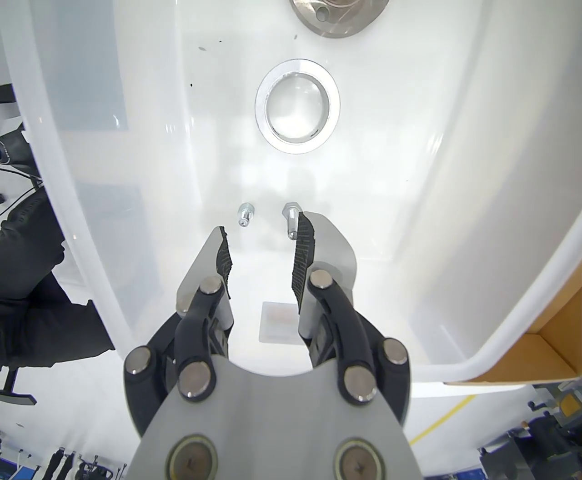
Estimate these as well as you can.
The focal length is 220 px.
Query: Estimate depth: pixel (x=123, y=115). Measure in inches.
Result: The depth is 5.4 in.
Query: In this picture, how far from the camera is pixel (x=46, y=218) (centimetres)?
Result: The depth is 56.7 cm.
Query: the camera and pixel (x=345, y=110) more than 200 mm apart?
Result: No
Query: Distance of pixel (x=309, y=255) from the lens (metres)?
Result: Its depth is about 0.102 m.
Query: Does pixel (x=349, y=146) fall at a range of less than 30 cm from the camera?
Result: Yes
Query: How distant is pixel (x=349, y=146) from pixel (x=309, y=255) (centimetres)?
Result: About 8.9 cm, straight-line.
